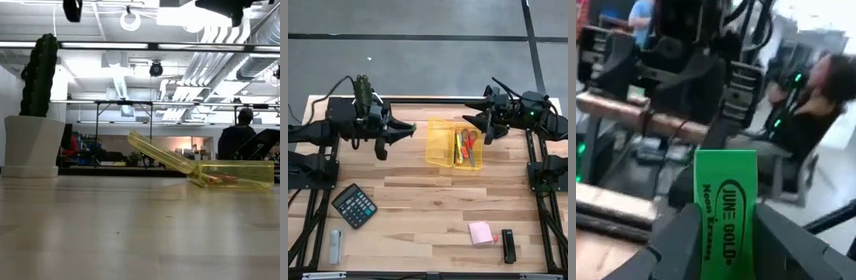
Could you estimate how far the small green eraser @ 726,222 is from the camera (m)? A rough figure will do. Answer in JSON.
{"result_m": 0.10}
Guess how far the point at 665,156 is from the lens. Use m. A rough figure will do. Answer in JSON.
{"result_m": 2.82}
How much extra depth does the point at 660,178 have over the point at 783,140 (m)? A rough figure will do. Answer in JSON.
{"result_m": 0.73}
Which lies at the greater depth: the point at 804,234 or the point at 605,273? Answer in JSON.
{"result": "point at 605,273"}
